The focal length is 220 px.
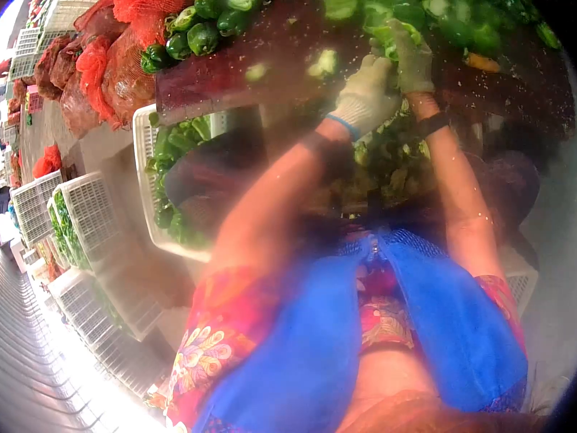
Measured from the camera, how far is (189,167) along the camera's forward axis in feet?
1.149

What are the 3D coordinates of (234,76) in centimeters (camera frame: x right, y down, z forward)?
(-10.1, -28.0, 36.8)

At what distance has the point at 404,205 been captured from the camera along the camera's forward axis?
48.8 cm

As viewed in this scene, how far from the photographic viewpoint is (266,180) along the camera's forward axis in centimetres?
28.0

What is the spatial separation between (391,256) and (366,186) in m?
0.320

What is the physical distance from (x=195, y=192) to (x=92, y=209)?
91.0 centimetres

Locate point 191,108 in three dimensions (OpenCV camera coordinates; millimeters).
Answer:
(-210, -241, 415)

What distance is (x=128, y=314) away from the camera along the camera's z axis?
0.900 m

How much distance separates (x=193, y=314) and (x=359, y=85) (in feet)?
1.188

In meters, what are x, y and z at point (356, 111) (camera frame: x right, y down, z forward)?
(0.097, -0.146, 0.276)

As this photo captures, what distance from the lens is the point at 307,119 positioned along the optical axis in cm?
38.0

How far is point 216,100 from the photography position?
15.66 inches

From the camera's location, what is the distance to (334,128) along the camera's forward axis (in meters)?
0.276

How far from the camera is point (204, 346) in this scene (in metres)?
0.162

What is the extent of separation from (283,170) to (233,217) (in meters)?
0.087

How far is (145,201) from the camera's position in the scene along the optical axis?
67.6 centimetres
